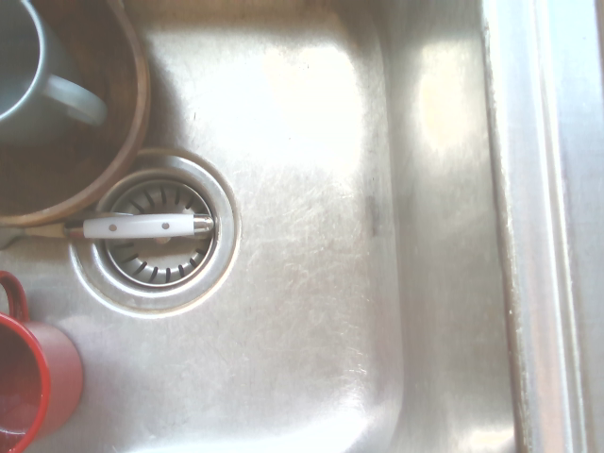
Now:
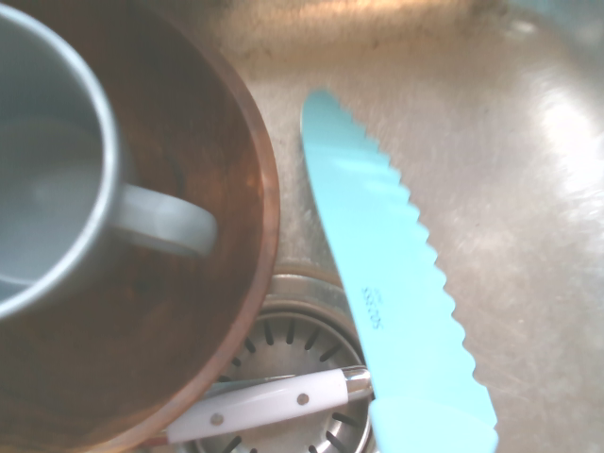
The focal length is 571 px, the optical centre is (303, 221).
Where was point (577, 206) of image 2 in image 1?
[352, 133]
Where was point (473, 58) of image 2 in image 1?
[304, 32]
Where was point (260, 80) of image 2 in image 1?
[167, 31]
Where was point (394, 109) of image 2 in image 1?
[248, 59]
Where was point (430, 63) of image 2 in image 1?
[276, 32]
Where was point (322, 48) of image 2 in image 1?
[208, 15]
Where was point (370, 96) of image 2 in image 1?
[234, 49]
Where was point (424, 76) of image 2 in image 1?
[270, 40]
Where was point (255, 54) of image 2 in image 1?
[166, 14]
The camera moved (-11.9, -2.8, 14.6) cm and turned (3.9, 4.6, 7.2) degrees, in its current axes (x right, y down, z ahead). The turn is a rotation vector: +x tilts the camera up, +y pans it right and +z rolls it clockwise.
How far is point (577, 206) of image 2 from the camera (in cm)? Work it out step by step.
Match in image 1: (352, 133)
Lens distortion: small
With the camera's turn undone = (352, 133) rotated by (-3.9, -4.6, -7.2) degrees = (297, 170)
Disparity in x = 297 - 577 = -280 px
Pixels from centre = 297 - 303 = -6 px
Depth = (focal length · move right - pixels from centre · move ahead) / disparity = (571 · (-11.9) - (-6) · 14.6) / (-280) = (-6794.9 - (-87.6)) / (-280) = -6707.3 / (-280) = 24.0 cm
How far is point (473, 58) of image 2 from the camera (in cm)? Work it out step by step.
Match in image 1: (304, 32)
Lens distortion: small
With the camera's turn undone = (304, 32) rotated by (-3.9, -4.6, -7.2) degrees = (238, 78)
Disparity in x = 238 - 473 = -235 px
Pixels from centre = 238 - 303 = -65 px
Depth = (focal length · move right - pixels from centre · move ahead) / disparity = (571 · (-11.9) - (-65) · 14.6) / (-235) = (-6794.9 - (-949)) / (-235) = -5845.9 / (-235) = 24.9 cm
